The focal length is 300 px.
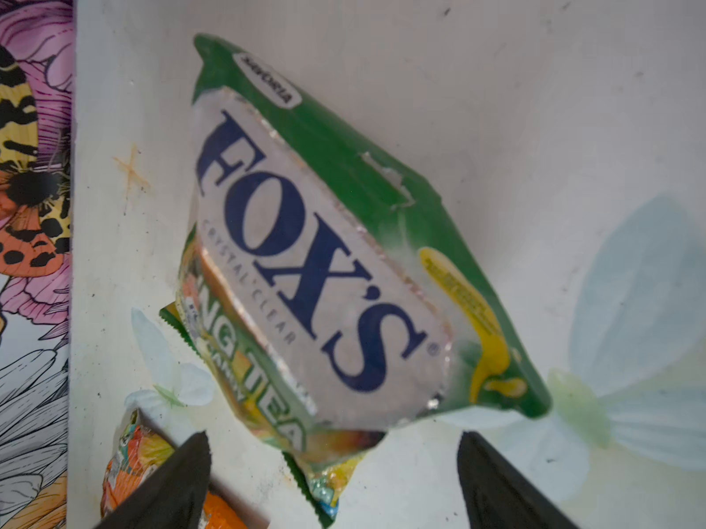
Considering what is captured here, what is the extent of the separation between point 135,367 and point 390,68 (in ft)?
0.817

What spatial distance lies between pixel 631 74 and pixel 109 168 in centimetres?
23.8

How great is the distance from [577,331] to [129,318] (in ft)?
0.841

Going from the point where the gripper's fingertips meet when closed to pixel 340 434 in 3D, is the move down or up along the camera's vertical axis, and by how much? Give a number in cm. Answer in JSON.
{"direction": "up", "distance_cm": 2.0}

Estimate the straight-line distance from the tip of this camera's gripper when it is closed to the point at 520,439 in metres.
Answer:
0.082

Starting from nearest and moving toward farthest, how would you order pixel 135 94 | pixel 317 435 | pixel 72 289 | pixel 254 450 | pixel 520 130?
1. pixel 317 435
2. pixel 520 130
3. pixel 135 94
4. pixel 254 450
5. pixel 72 289

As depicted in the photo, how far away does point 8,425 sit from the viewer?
262 millimetres

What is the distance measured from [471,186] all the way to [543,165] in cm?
2.1

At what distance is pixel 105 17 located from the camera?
0.486 ft

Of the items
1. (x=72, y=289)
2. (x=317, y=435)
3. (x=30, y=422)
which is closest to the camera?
(x=317, y=435)

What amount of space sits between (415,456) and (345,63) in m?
0.162

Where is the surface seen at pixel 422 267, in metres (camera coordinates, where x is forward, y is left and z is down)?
(0.072, -0.016, 0.001)

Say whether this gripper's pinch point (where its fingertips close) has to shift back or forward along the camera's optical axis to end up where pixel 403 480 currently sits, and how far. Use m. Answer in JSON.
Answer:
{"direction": "forward", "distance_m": 0.056}

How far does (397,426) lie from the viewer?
0.215ft

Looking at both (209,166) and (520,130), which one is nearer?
(209,166)

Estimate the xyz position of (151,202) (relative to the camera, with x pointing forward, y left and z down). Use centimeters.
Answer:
(16.6, 11.7, -3.4)

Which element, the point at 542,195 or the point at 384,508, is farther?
the point at 384,508

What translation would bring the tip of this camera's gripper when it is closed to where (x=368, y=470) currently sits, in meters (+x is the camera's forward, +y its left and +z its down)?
(0.062, -0.015, 0.048)

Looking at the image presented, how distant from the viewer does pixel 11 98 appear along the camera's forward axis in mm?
172

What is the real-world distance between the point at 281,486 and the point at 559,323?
7.13 inches

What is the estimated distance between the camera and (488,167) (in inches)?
4.15

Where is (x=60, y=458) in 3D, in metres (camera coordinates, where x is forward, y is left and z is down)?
(0.345, 0.378, 0.233)

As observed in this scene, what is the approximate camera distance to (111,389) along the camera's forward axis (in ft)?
0.771

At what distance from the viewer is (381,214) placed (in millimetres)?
75

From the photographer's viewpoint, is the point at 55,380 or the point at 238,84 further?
the point at 55,380

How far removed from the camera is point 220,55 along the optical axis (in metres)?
0.086

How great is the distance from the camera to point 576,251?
4.02 inches
